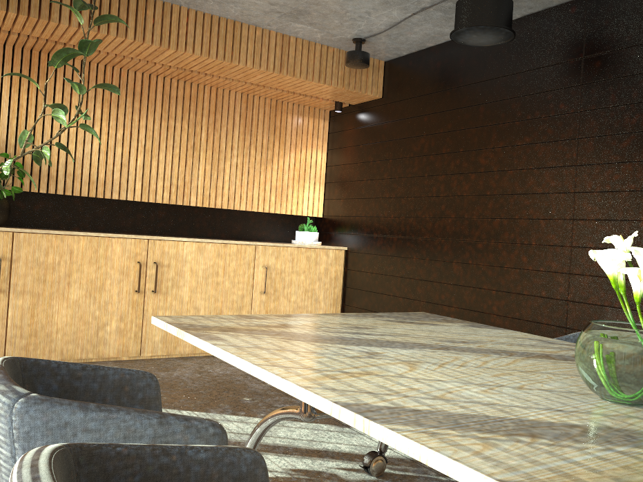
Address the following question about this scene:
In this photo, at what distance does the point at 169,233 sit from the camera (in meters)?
7.26

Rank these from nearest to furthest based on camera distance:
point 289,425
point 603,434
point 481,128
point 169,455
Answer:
1. point 169,455
2. point 603,434
3. point 289,425
4. point 481,128

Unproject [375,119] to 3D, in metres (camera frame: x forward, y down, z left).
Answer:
(7.27, -1.45, -0.64)

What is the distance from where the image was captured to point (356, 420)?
160cm

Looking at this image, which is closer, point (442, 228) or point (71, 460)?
point (71, 460)

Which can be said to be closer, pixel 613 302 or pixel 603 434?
pixel 603 434

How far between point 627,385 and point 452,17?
15.1 ft

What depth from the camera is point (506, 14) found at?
4.67 m

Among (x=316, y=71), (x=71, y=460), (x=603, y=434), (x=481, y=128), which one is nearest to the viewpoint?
(x=71, y=460)

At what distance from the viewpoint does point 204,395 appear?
16.9 feet

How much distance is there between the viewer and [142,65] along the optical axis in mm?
6476

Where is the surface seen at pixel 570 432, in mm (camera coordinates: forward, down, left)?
(1551, 487, -634)

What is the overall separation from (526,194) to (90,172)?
448 cm

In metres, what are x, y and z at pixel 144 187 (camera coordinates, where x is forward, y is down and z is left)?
(6.88, -0.60, 1.97)

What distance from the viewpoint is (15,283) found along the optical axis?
5.69m

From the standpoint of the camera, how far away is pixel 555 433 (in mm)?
1537

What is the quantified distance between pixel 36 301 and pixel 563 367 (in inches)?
195

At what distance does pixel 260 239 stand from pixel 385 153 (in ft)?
6.54

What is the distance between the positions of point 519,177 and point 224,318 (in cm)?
332

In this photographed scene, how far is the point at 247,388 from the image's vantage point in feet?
17.9

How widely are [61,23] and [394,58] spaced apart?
3535mm

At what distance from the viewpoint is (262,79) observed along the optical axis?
6.72 m

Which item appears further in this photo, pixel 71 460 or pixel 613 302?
pixel 613 302
